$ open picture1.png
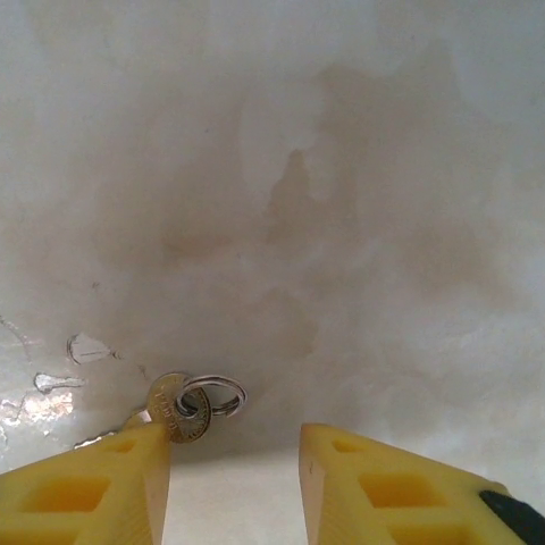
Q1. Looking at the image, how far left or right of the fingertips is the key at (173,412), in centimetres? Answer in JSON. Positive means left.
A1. {"left_cm": 1.4}

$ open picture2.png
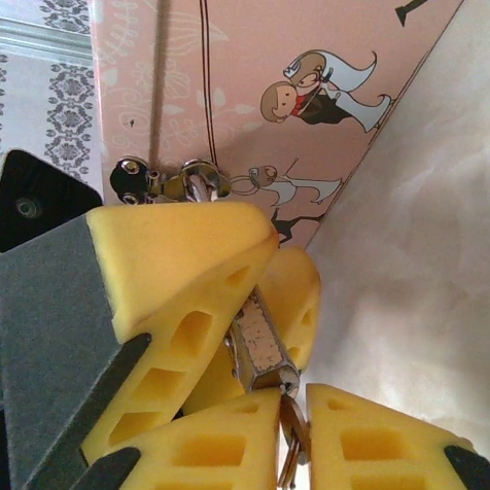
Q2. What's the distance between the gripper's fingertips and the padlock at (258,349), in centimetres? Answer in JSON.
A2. {"answer_cm": 1.6}

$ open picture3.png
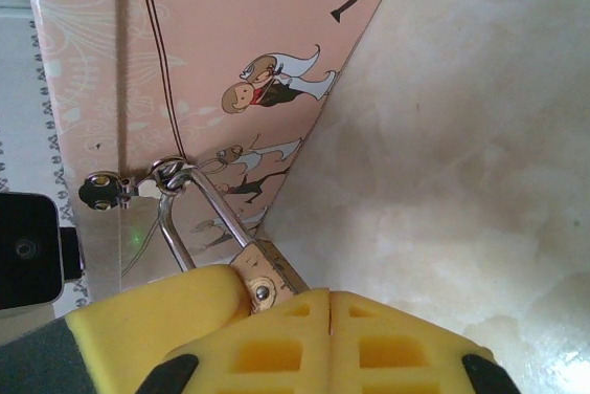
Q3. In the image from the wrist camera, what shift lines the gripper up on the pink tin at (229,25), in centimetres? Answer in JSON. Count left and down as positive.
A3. {"left_cm": 2.4, "down_cm": -5.7}

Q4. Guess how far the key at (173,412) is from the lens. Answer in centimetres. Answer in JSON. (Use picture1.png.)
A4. {"answer_cm": 10.0}

